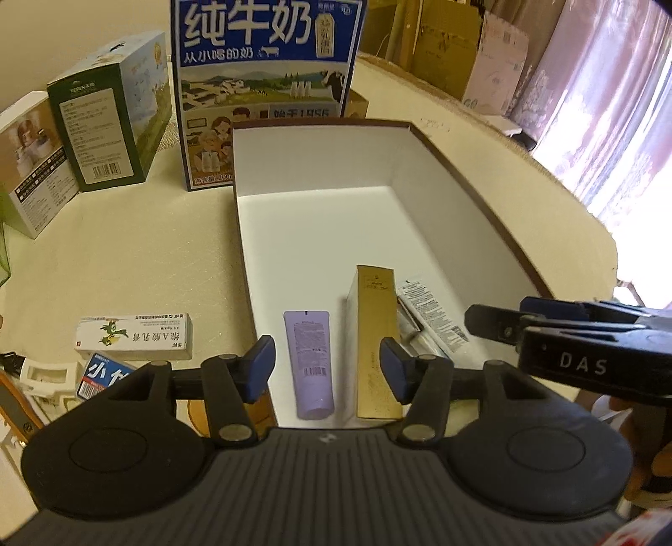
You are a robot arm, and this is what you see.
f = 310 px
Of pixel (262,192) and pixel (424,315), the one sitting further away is pixel (262,192).
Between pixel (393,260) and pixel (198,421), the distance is 28 cm.
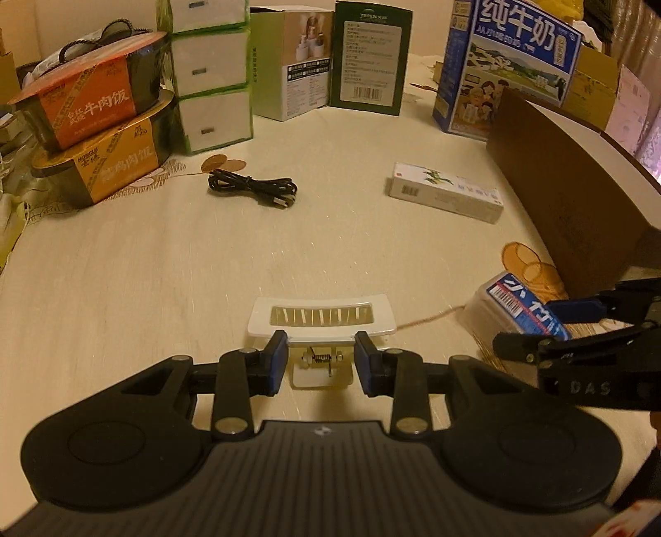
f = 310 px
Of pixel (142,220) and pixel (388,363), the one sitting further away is pixel (142,220).
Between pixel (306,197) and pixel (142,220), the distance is 17 cm.
